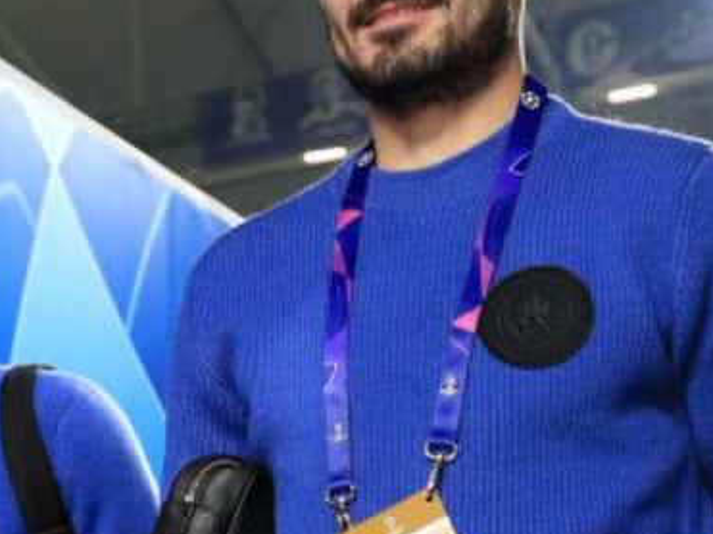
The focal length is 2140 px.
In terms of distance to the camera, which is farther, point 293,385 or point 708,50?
point 708,50

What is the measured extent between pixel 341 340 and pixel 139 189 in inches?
135

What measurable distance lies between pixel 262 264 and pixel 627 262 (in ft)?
1.04

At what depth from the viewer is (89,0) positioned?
14.6 meters

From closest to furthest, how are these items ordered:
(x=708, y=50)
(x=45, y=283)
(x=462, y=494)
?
(x=462, y=494)
(x=45, y=283)
(x=708, y=50)

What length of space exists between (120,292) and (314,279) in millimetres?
3176

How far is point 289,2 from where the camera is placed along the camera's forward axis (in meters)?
14.6

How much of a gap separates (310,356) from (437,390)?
117 millimetres

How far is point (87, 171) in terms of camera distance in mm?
4672

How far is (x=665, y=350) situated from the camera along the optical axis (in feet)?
5.08

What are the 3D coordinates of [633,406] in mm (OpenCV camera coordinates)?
(197, 99, 1530)

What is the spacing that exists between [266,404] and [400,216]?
18cm

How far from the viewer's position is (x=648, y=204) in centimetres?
158

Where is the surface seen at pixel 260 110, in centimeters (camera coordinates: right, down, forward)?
(-60, -98, 1340)

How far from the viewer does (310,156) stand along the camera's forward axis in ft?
43.9

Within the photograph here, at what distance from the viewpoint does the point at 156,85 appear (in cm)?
1484

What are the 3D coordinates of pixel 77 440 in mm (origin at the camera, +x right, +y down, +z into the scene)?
(-356, 222, 2729)

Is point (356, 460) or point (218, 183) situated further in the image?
point (218, 183)

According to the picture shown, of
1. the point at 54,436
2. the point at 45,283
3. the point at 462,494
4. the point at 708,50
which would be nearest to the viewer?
the point at 462,494

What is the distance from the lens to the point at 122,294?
15.7 ft

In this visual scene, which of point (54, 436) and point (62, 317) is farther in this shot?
point (62, 317)

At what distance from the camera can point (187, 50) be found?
1479cm

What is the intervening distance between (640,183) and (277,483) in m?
0.35
